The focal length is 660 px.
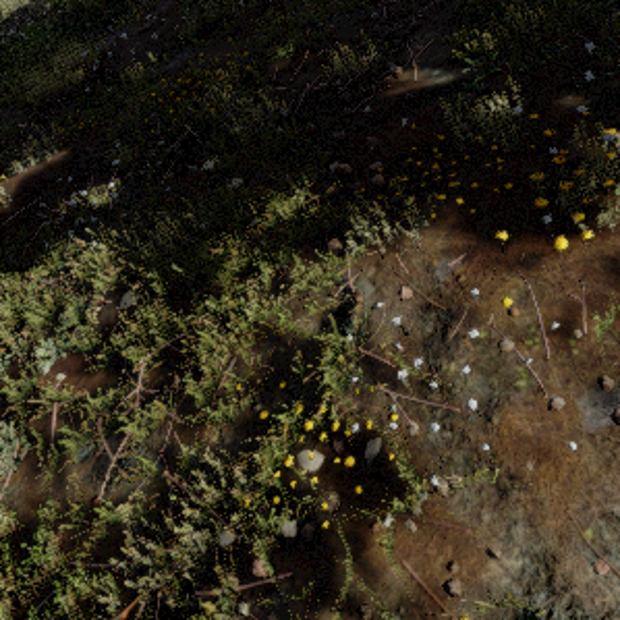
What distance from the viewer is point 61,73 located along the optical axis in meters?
5.97

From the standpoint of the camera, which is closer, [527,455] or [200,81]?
[527,455]

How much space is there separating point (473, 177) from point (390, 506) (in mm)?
1532

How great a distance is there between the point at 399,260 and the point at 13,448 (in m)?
2.16

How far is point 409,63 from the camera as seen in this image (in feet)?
13.4

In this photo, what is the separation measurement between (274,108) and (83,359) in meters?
2.06

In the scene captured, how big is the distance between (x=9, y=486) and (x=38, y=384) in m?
0.60

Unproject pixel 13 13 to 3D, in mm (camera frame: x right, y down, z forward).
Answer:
(-4449, -4421, 8800)

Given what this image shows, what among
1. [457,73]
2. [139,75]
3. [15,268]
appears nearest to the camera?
[457,73]

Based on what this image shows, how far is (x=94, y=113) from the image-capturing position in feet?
17.2

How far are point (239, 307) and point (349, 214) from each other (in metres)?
0.73

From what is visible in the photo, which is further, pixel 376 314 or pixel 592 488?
pixel 376 314

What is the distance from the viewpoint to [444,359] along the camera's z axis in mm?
2766

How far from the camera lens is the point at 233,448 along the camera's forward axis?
2923 mm

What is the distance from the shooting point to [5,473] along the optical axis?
11.0 feet

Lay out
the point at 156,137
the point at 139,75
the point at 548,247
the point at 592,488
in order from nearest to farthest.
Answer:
the point at 592,488, the point at 548,247, the point at 156,137, the point at 139,75

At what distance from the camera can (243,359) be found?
3141 mm

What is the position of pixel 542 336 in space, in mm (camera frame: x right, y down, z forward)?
(824, 64, 2670)

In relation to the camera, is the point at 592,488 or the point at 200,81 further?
the point at 200,81

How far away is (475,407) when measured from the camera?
2.50 meters

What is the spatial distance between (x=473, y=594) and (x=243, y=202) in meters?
2.11

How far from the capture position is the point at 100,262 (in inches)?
158

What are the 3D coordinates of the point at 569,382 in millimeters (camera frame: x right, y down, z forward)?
(867, 213, 2566)
